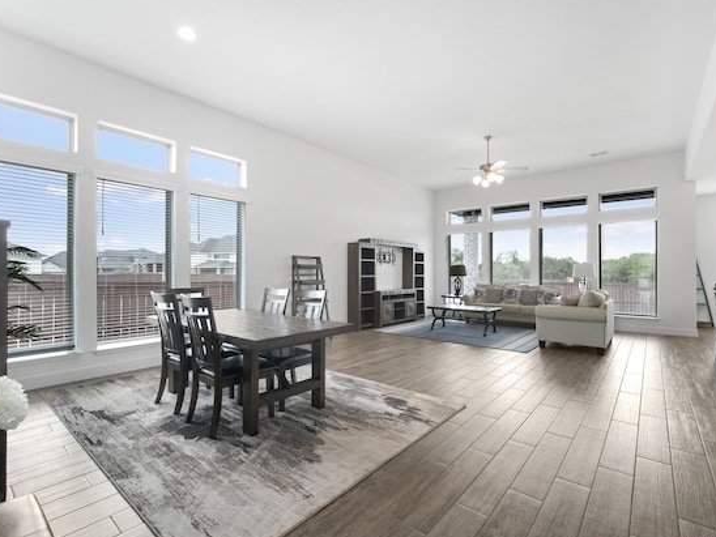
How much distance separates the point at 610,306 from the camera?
5.35m

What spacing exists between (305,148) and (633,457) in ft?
18.6

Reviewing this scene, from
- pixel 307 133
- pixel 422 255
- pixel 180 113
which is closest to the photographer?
pixel 180 113

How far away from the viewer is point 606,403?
9.91ft

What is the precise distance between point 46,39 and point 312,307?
141 inches

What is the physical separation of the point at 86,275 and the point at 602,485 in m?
4.61

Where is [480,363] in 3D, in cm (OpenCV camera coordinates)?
(146, 114, 429)

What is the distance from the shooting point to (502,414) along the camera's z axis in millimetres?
2779

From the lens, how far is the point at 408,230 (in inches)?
337

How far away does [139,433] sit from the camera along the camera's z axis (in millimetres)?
2476

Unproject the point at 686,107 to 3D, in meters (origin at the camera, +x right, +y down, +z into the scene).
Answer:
(4.23, -2.07, 4.65)

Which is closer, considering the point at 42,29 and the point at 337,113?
the point at 42,29

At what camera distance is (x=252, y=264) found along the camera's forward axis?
17.1ft

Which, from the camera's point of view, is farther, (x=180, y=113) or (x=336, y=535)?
(x=180, y=113)

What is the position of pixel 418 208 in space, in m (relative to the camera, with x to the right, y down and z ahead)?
(1.51, -1.49, 8.93)

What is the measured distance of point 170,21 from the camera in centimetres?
312

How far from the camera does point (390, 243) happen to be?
7398mm

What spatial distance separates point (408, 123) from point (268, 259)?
2896mm

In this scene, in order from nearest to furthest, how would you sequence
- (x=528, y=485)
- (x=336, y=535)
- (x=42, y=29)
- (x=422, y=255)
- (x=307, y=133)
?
(x=336, y=535) < (x=528, y=485) < (x=42, y=29) < (x=307, y=133) < (x=422, y=255)

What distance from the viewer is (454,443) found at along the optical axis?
7.64 ft

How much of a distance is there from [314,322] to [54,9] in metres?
3.39

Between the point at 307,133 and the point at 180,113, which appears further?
the point at 307,133

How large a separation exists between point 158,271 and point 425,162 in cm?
516
